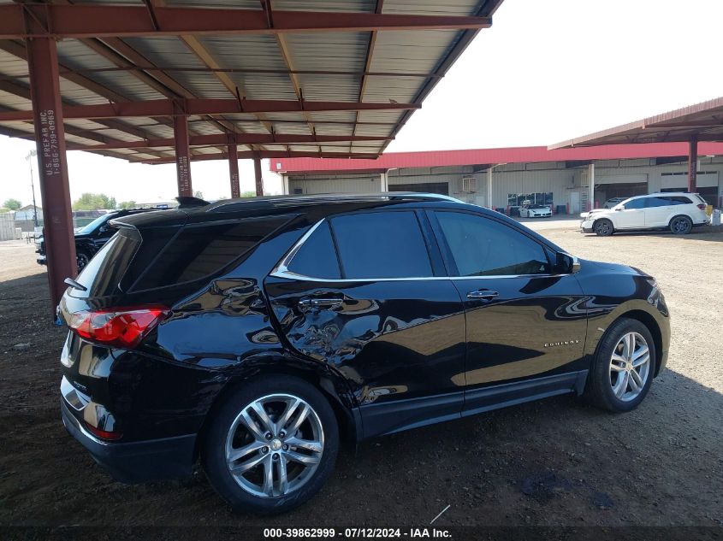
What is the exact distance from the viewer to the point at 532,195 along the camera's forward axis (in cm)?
4572

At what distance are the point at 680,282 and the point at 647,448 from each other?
7403mm

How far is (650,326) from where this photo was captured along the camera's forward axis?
4.22m

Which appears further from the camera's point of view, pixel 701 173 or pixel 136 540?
pixel 701 173

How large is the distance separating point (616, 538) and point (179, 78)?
40.2ft

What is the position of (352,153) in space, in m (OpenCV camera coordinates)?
(-0.48, -6.03, 25.42)

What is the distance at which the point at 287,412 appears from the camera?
9.36 feet

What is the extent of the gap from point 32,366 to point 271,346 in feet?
14.5

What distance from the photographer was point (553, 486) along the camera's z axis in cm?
309

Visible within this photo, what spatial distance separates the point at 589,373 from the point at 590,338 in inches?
11.6

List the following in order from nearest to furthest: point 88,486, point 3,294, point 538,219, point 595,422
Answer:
point 88,486 → point 595,422 → point 3,294 → point 538,219

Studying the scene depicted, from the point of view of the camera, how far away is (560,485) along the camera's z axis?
10.2 ft

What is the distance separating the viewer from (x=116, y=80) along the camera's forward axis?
11578 mm

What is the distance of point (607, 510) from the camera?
2.84 metres

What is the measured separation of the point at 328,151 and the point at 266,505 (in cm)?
2417

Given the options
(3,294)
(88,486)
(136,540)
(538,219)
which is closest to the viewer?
(136,540)

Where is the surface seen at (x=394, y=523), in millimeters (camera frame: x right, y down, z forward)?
(188, 1427, 2785)

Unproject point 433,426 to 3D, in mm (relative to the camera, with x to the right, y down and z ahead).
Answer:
(574, 1250, 3947)

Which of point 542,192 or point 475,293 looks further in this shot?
point 542,192

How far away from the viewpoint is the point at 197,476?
333 centimetres

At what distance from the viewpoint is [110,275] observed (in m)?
2.83

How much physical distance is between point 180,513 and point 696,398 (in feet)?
13.7

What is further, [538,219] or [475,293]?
[538,219]
